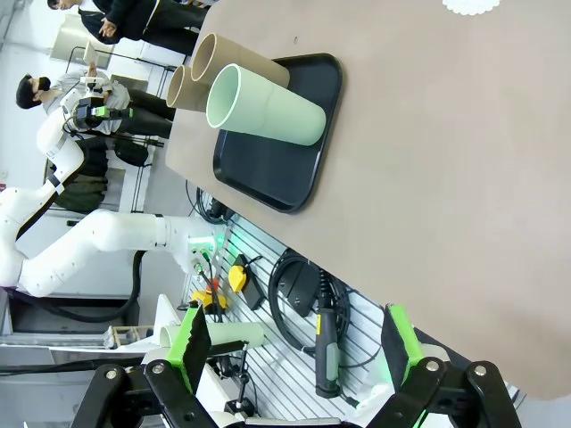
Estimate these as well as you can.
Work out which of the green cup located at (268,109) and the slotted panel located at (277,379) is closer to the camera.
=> the green cup
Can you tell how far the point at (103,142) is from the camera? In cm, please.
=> 344.2 cm
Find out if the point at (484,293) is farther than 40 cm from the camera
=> no
